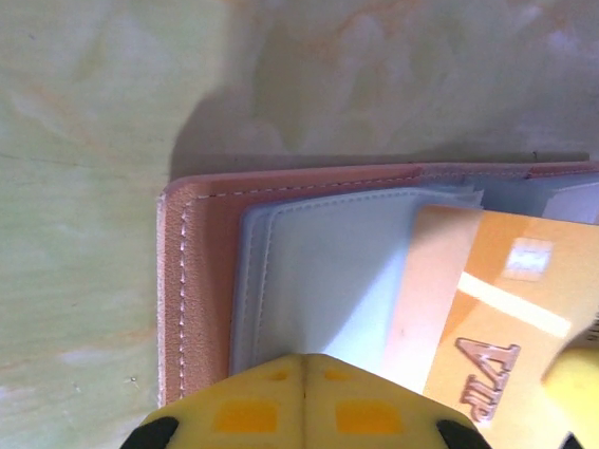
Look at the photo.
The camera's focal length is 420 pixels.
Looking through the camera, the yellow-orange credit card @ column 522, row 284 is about 9.7 cm away.
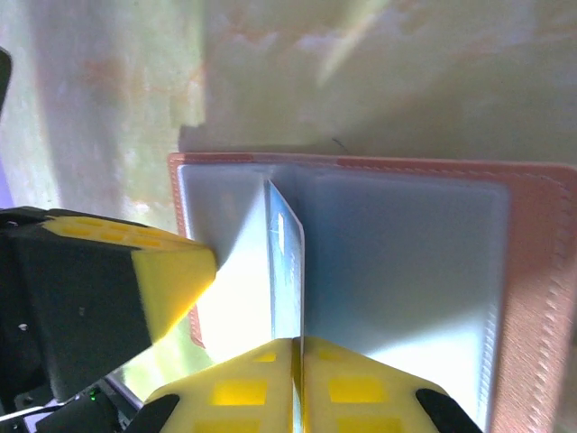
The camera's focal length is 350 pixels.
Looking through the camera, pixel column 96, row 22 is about 19.5 cm away.
